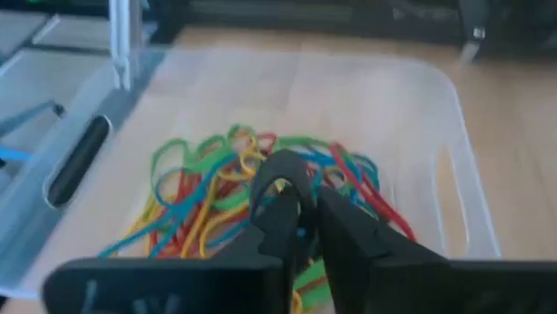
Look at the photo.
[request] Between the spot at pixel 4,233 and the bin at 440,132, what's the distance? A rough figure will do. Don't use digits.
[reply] thirty-two centimetres
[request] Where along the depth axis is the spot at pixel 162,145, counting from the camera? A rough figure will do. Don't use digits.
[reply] twenty-three centimetres
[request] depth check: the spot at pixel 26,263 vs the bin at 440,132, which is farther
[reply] the bin at 440,132
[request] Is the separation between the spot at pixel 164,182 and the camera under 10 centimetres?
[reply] no
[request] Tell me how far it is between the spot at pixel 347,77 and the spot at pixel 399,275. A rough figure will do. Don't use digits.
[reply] twenty-four centimetres
